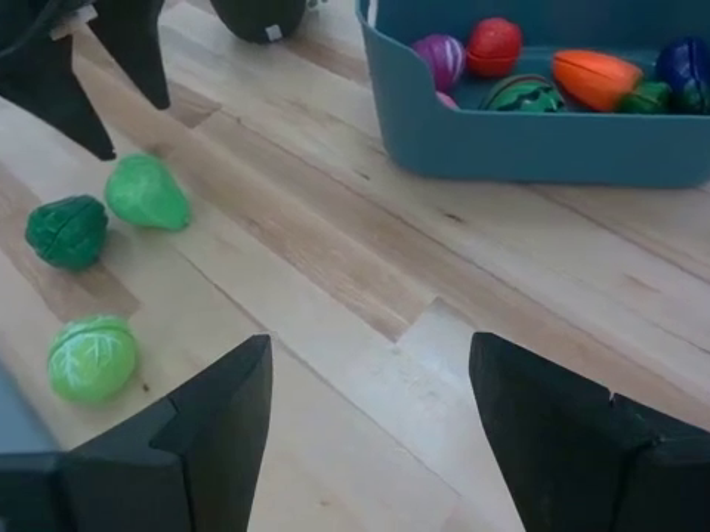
If this photo were rotated a quarter turn anticlockwise, which part would the dark green broccoli-like toy at pixel (67, 223) end up in, top or bottom? Bottom
From the camera's view, which way would the light green toy at pixel (93, 352) have to be slid to move it away from the gripper, left or right? Left
